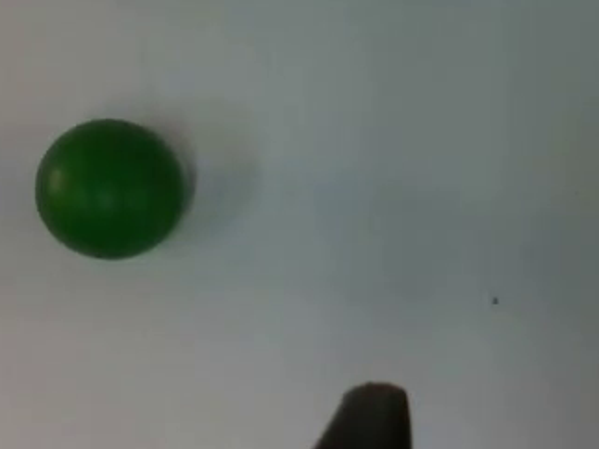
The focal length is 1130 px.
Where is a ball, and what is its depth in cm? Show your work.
Location: (106, 190)
Edges: (59, 241), (162, 137)
Size in pixels = √((162 − 59)² + (241 − 137)²) = 146 px
True size ≈ 4.4 cm
Depth = focal length × true size / size in pixels = 1130 × 4.4 / 146 = 34.1 cm
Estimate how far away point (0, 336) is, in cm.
37.1
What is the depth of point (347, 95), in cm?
38.8
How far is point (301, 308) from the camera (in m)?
0.370
